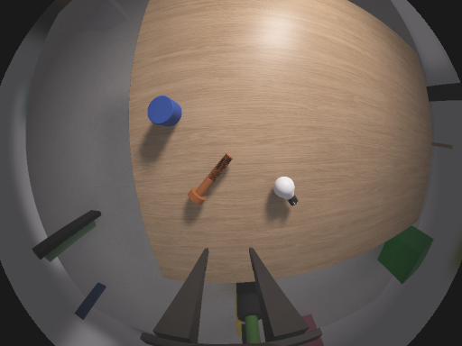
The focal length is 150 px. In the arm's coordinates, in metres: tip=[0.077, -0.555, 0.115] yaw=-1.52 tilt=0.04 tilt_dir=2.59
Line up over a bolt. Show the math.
Bolt: at (208, 181)
Going straight down, the gripper lands at: (229, 204)
Error right in the picture ≈ -0.033 m
Error up in the picture ≈ 0.049 m
Picture right, in the arm's axes = (cos(yaw), sin(yaw)) = (cos(-1.52), sin(-1.52)) = (0.051, -0.999)
Picture up, in the arm's axes = (-sin(yaw), cos(yaw)) = (0.999, 0.051)
Move = error right · picture right + error up · picture up = -0.033 · (0.051, -0.999) + 0.049 · (0.999, 0.051) = (0.047, 0.035) m
New position = tip + move = (0.077, -0.555) + (0.047, 0.035) = (0.124, -0.520) m
Length of the move = √(0.047² + 0.035²) = 0.059 m
Already lined up (within 0.02 m)? 0.059 ≥ 0.02, so no
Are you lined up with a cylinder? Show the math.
Cylinder: at (164, 111)
Going straight down, the gripper lands at: (229, 204)
Error right in the picture ≈ -0.095 m
Error up in the picture ≈ 0.162 m
Picture right, in the arm's axes = (cos(yaw), sin(yaw)) = (cos(-1.52), sin(-1.52)) = (0.051, -0.999)
Picture up, in the arm's axes = (-sin(yaw), cos(yaw)) = (0.999, 0.051)
Move = error right · picture right + error up · picture up = -0.095 · (0.051, -0.999) + 0.162 · (0.999, 0.051) = (0.157, 0.103) m
New position = tip + move = (0.077, -0.555) + (0.157, 0.103) = (0.234, -0.452) m
Length of the move = √(0.157² + 0.103²) = 0.188 m
Lined up (within 0.02 m)? 0.188 ≥ 0.02, so no
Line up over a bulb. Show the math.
Bulb: at (285, 189)
Going straight down, the gripper lands at: (229, 204)
Error right in the picture ≈ 0.090 m
Error up in the picture ≈ 0.037 m
Picture right, in the arm's axes = (cos(yaw), sin(yaw)) = (cos(-1.52), sin(-1.52)) = (0.051, -0.999)
Picture up, in the arm's axes = (-sin(yaw), cos(yaw)) = (0.999, 0.051)
Move = error right · picture right + error up · picture up = 0.090 · (0.051, -0.999) + 0.037 · (0.999, 0.051) = (0.042, -0.088) m
New position = tip + move = (0.077, -0.555) + (0.042, -0.088) = (0.119, -0.643) m
Length of the move = √(0.042² + (-0.088)²) = 0.098 m
Already lined up (within 0.02 m)? 0.098 ≥ 0.02, so no
